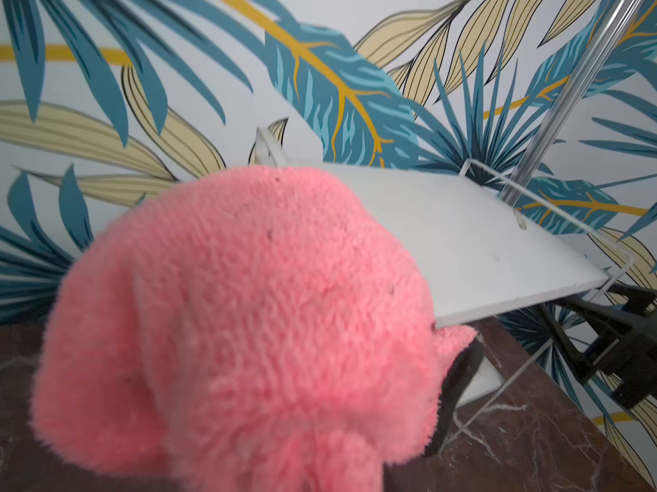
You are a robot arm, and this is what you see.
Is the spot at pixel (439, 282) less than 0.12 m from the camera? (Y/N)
N
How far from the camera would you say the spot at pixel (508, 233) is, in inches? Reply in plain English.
From where the picture was taken, the spot at pixel (508, 233) is about 10.6 in away.
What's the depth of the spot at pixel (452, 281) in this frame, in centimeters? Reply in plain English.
The distance between the lens and the spot at pixel (452, 281) is 18.0 cm.
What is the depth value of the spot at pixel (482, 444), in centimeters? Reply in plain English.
Looking through the camera, the spot at pixel (482, 444) is about 46.2 cm away.
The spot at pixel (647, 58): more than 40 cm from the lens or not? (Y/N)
Y
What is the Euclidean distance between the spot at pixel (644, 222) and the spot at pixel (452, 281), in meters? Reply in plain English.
The 3D distance between the spot at pixel (644, 222) and the spot at pixel (452, 281) comes to 0.630 m.
